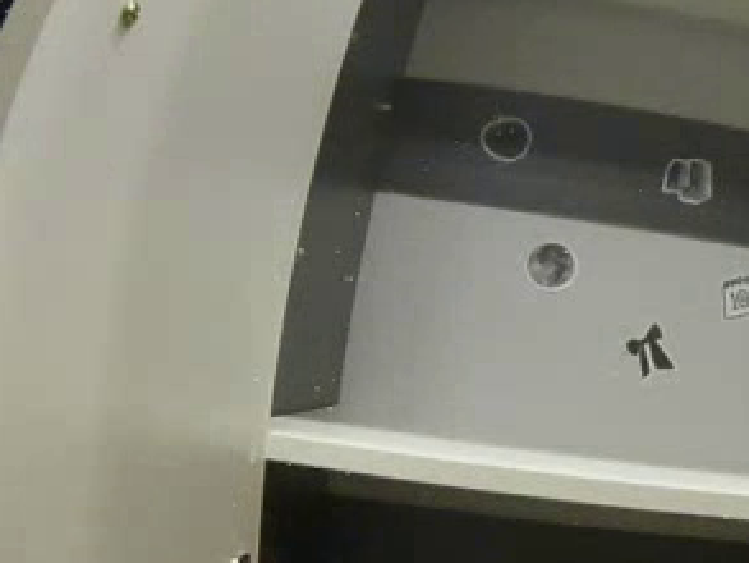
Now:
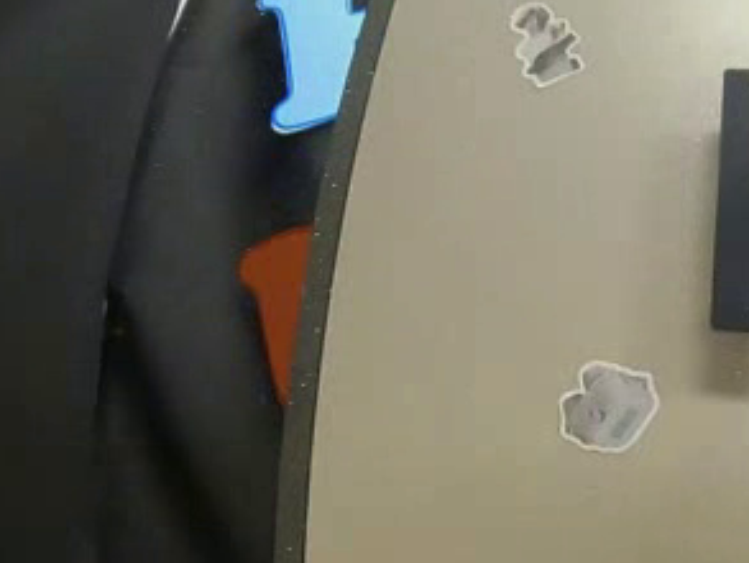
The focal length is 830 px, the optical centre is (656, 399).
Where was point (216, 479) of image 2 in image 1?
hidden
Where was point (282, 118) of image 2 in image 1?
hidden
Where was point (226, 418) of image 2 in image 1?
hidden
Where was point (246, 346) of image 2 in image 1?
hidden
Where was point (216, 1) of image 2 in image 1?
out of view
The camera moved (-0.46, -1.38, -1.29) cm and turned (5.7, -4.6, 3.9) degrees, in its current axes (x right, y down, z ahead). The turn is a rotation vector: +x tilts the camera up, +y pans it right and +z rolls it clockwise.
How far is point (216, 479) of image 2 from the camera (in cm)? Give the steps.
Match in image 1: hidden, so can't triangulate
Estimated depth ≈ 100.2 cm
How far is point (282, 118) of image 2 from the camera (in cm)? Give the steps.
Match in image 1: hidden, so can't triangulate
Estimated depth ≈ 107.5 cm
